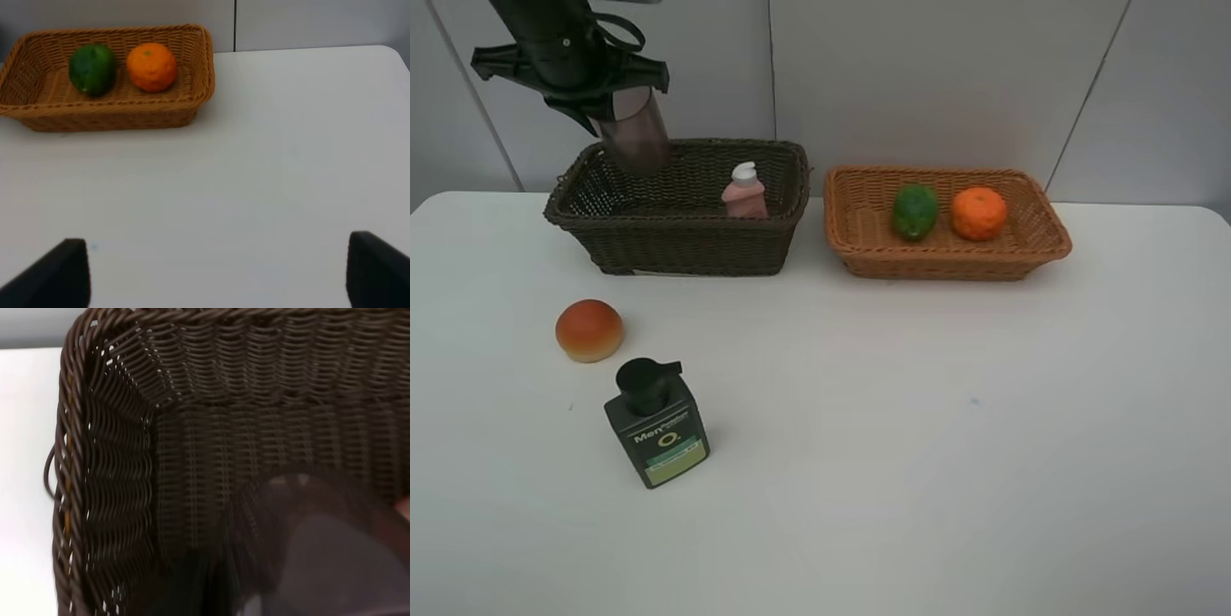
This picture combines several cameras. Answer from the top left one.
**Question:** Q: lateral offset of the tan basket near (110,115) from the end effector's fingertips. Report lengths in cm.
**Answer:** left by 12.7

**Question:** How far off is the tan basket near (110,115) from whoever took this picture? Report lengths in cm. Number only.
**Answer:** 50.7

